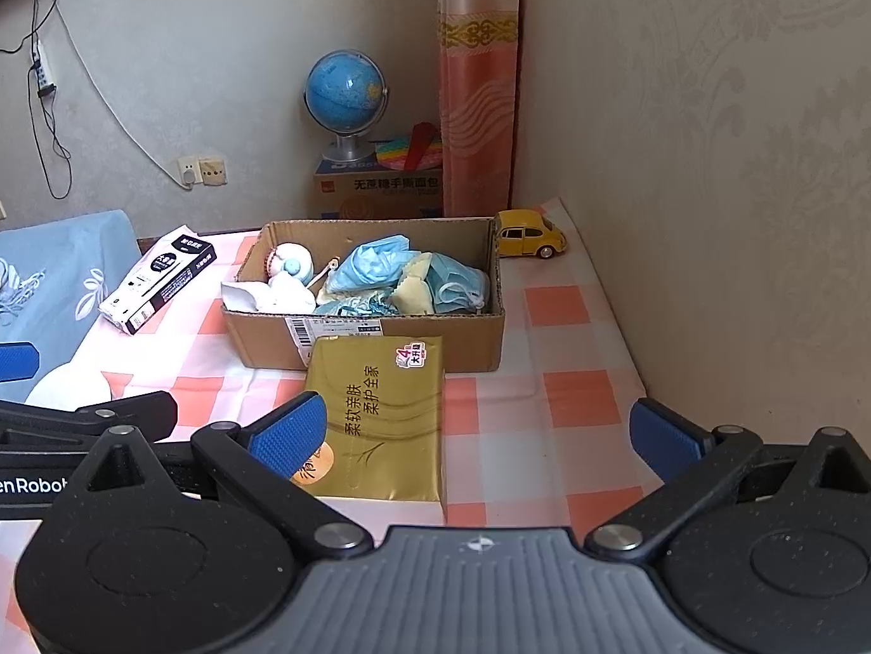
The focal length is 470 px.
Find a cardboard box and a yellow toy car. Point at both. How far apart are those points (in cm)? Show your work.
Cardboard box: at (275, 342), depth ≈ 35.4 cm
Yellow toy car: at (526, 230), depth ≈ 50.1 cm
Gap in the image plane ≈ 23.7 cm
Depth gap = 50.1 - 35.4 = 14.7 cm
Straight-line distance = sqrt(gap in the image plane^2 + depth gap^2) = sqrt(23.7^2 + 14.7^2) = 27.9 cm
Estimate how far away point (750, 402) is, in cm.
23.8
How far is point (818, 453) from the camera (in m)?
0.069
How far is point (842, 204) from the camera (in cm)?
16.3
